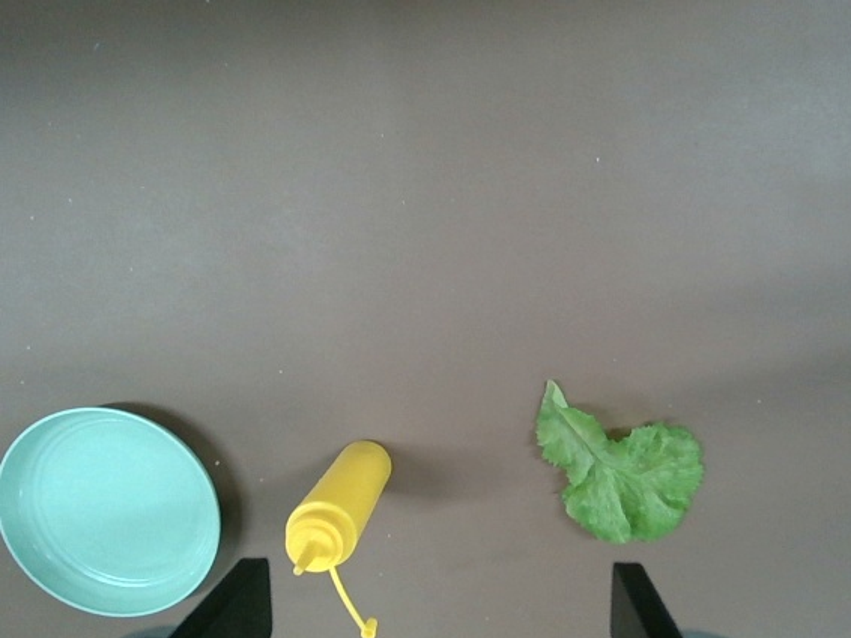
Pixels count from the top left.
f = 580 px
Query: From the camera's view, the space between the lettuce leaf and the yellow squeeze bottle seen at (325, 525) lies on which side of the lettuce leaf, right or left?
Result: left
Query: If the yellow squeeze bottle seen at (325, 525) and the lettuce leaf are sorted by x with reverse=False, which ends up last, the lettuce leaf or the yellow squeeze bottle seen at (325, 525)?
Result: the lettuce leaf
